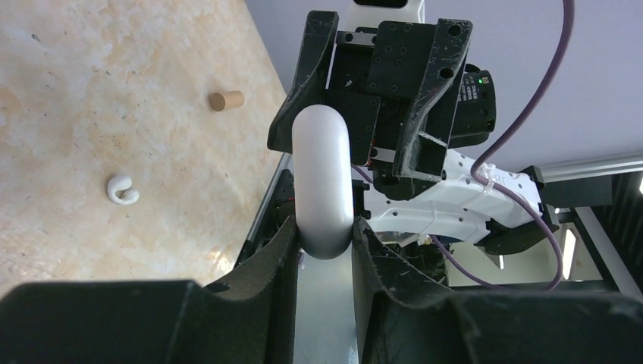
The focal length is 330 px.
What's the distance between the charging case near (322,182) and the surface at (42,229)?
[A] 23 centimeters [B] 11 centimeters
A
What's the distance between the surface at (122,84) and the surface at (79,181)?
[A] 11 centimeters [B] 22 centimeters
A
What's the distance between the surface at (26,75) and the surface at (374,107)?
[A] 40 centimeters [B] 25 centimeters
B
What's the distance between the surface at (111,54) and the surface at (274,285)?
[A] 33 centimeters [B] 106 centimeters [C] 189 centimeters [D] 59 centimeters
A
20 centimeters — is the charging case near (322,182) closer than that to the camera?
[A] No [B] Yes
B
